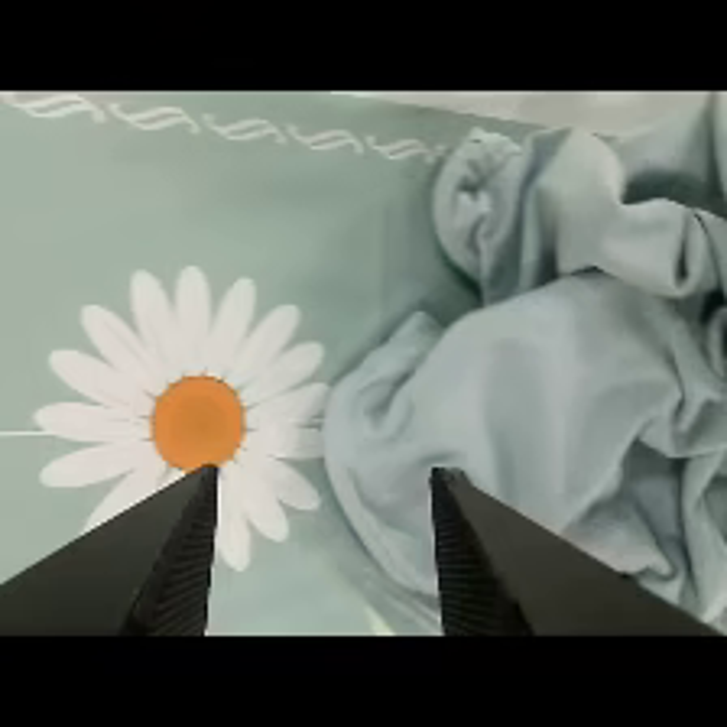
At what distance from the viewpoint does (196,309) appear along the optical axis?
0.976 feet

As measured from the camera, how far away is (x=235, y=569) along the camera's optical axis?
0.314 meters

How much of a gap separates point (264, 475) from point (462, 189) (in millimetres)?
153

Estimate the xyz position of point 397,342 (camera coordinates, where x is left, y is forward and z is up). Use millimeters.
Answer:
(-25, 339, 15)

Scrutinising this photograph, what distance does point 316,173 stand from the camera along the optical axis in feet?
1.031

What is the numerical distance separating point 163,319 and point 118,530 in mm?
207

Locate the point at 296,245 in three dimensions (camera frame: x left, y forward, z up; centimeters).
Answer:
(1.7, 31.4, 5.3)

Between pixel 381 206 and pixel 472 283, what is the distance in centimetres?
5.8

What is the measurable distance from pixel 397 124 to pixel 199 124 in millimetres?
86

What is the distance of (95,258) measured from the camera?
27.9 cm

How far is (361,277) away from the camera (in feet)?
1.077

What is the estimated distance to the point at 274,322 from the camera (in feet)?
1.025

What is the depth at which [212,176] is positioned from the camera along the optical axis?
29.5cm

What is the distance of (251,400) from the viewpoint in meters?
0.311

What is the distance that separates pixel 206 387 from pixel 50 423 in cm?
5.8

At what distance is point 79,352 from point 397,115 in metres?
0.163

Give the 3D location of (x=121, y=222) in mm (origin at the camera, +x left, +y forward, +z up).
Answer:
(78, 282, 56)

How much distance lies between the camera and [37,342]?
27.3 cm
